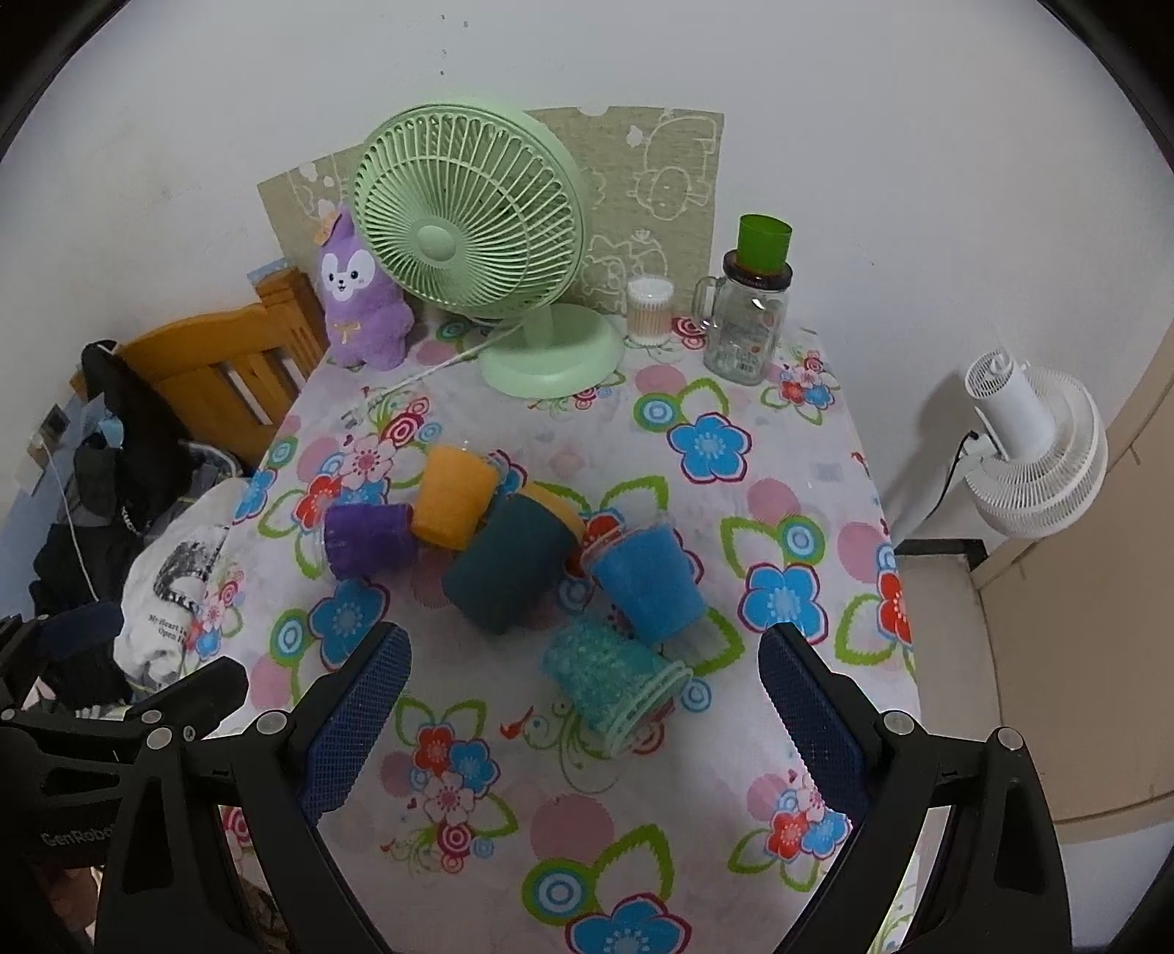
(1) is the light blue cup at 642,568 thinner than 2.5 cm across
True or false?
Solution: false
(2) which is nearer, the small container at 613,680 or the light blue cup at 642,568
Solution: The small container is the nearer one.
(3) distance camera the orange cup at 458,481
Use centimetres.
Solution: It's 35.7 cm away.
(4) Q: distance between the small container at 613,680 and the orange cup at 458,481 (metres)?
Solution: Roughly 0.199 m in a straight line.
